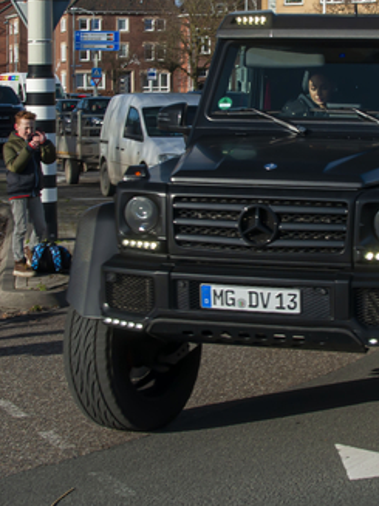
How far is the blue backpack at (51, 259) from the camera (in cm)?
891.4
